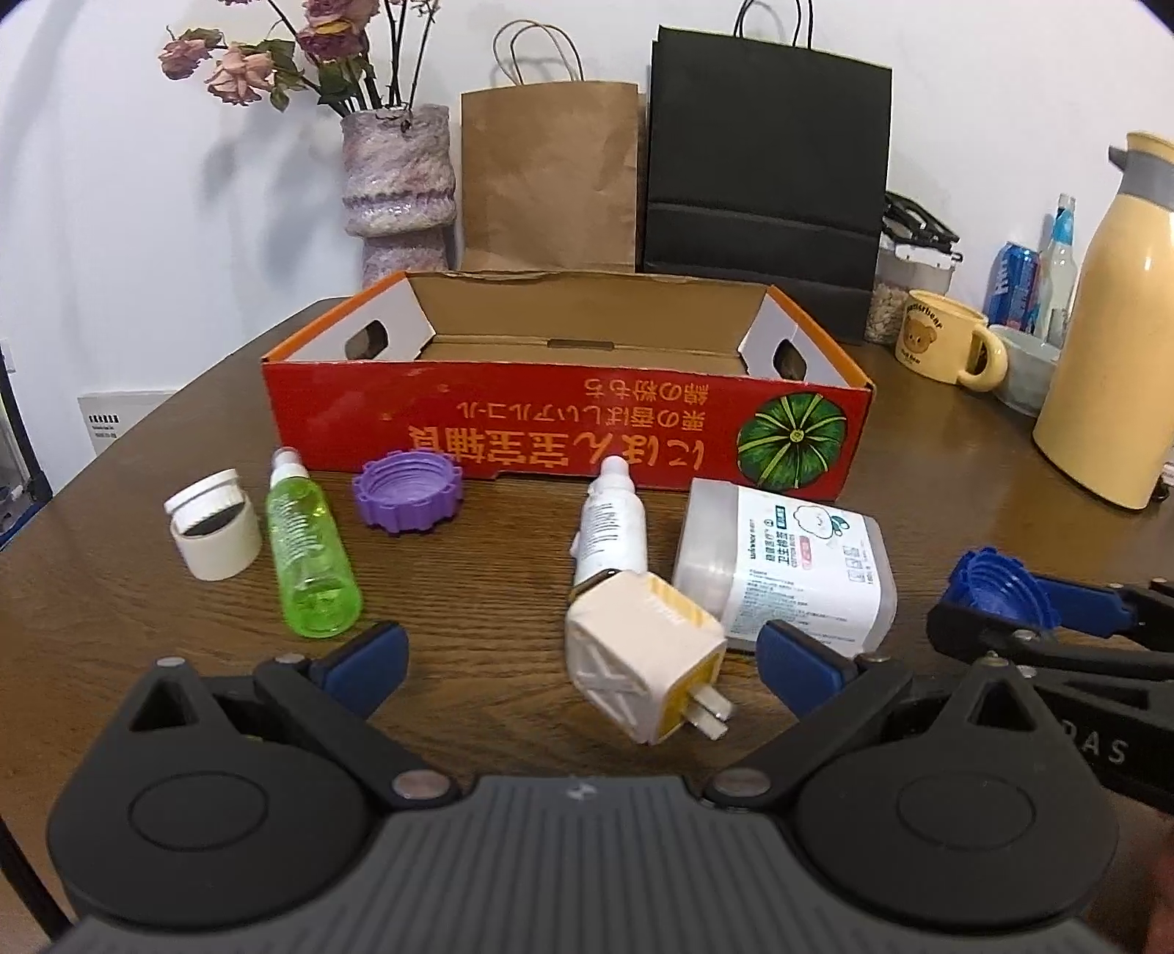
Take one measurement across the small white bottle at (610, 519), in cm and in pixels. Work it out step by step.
Real span ≈ 2.7 cm
Endpoints: (580, 522), (645, 517)
Span in the image = √((645 − 580)² + (522 − 517)²) = 65 px
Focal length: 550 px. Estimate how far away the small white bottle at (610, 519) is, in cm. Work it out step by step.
Depth = focal length × real span ÷ span in the image = 550 × 2.7 ÷ 65 = 22.8 cm
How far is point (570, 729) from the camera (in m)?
0.172
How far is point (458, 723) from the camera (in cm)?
17.1
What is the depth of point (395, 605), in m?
0.216
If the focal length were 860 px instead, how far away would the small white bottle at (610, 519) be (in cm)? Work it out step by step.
Depth = focal length × real span ÷ span in the image = 860 × 2.7 ÷ 65 = 35.7 cm
